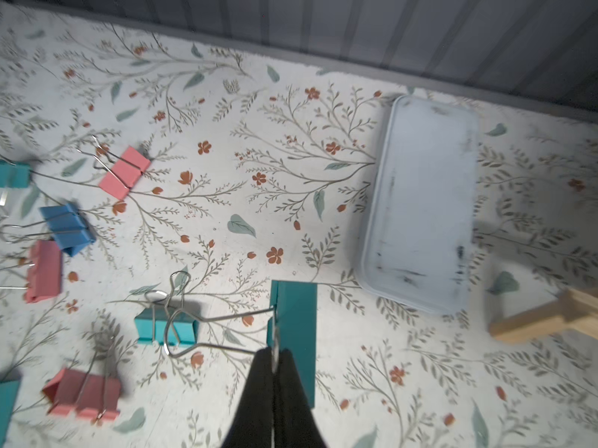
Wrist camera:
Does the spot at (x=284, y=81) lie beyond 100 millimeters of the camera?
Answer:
yes
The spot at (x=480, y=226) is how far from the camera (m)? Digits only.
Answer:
0.268
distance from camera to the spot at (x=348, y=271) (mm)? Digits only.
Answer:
244
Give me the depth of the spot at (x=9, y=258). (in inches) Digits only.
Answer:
8.6
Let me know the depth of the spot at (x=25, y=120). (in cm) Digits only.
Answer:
26.1
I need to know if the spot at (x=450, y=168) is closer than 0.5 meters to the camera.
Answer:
yes
